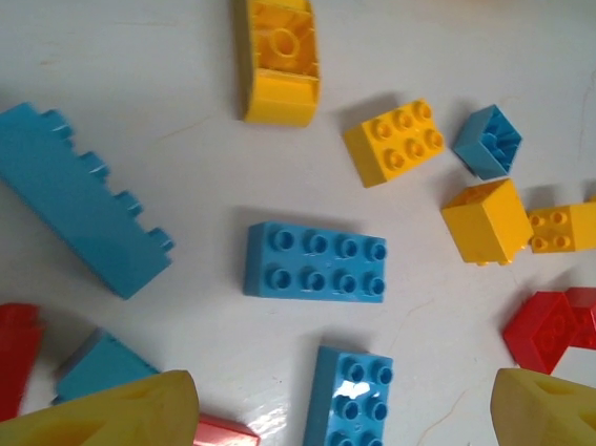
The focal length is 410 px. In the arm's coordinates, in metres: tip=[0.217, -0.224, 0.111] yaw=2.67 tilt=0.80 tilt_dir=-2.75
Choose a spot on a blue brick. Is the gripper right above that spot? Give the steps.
Blue brick: at (347, 432)
Where the gripper would land: (216, 347)
Offset right in the picture ≈ 0.054 m
Offset up in the picture ≈ -0.040 m
Picture right, in the arm's axes = (cos(yaw), sin(yaw)) = (cos(2.67), sin(2.67)) = (-0.891, 0.454)
Picture up, in the arm's axes = (-sin(yaw), cos(yaw)) = (-0.454, -0.891)
Move = offset right × picture right + offset up × picture up = 0.054 × (-0.891, 0.454) + (-0.040) × (-0.454, -0.891) = (-0.030, 0.060) m
Goal = tip + move = (0.217, -0.224) + (-0.030, 0.060) = (0.187, -0.164) m
Distance to move = √((-0.030)² + 0.060²) = 0.067 m
Lined up (within 0.02 m)? 0.067 ≥ 0.02, so no
